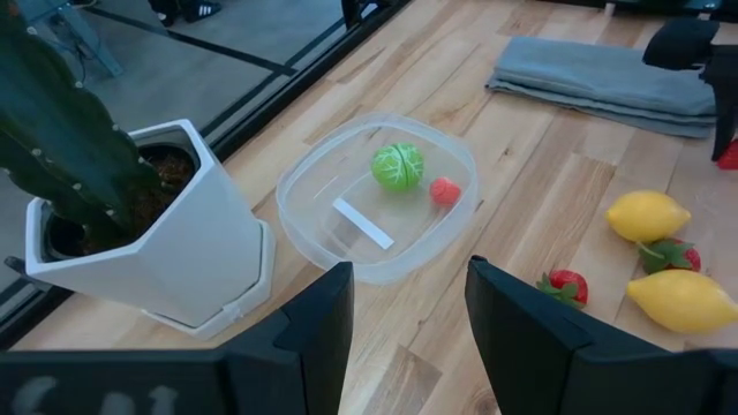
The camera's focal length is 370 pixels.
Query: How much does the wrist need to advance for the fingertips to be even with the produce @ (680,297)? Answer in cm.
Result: 12
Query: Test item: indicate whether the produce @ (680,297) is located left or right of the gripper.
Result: right
